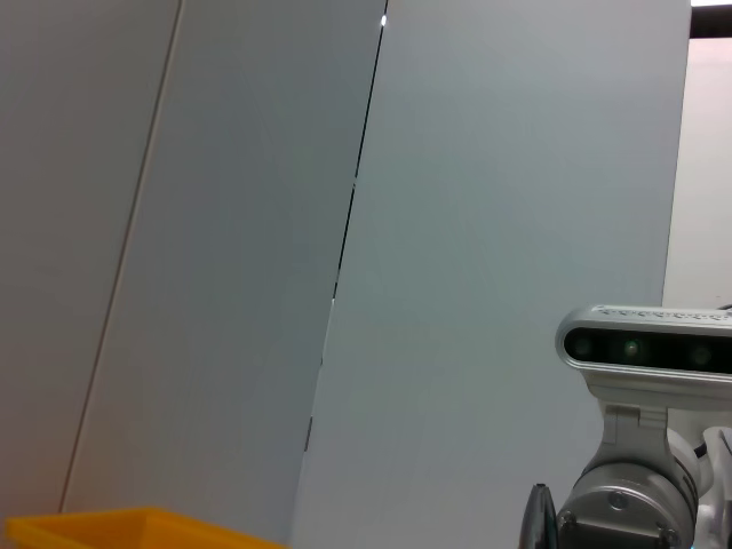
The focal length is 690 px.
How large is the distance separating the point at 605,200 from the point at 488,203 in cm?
13.8

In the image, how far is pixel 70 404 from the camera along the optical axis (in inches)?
21.01

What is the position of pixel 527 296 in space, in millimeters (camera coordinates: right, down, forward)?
(203, 23, 839)

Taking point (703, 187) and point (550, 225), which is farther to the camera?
point (703, 187)

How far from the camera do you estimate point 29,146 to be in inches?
18.75

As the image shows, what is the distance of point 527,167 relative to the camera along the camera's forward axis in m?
0.878

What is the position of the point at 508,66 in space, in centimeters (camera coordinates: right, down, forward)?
(19.7, -27.7, 92.1)

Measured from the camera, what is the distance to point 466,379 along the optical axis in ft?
2.771

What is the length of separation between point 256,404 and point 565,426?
34.8cm

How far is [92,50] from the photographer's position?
0.519 m

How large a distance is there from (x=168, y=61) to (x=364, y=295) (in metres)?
0.417

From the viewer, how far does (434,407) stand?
33.53 inches

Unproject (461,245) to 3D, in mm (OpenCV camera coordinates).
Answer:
(131, -41, 885)

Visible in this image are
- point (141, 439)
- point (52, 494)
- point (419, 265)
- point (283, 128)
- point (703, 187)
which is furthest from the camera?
point (703, 187)

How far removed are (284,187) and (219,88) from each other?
0.155 meters

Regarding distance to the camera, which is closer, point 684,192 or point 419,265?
point 419,265

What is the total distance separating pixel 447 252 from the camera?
890mm

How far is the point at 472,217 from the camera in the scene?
88.8 centimetres

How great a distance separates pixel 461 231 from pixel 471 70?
0.226 meters

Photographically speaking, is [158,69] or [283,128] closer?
[158,69]

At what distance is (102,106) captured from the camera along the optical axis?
1.750ft

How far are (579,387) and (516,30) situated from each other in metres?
0.474

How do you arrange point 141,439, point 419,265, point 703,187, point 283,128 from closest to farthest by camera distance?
point 141,439
point 283,128
point 419,265
point 703,187
